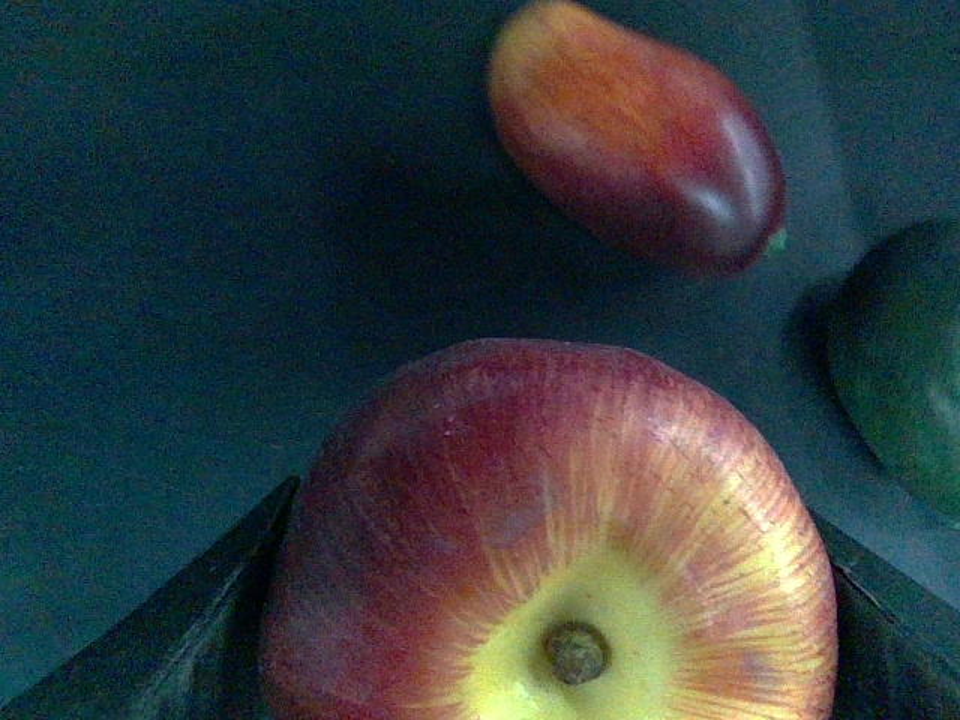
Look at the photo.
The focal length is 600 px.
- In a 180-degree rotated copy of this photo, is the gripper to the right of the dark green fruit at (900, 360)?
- yes
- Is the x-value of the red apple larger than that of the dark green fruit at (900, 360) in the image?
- no
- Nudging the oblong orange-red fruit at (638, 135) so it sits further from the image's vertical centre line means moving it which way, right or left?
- right
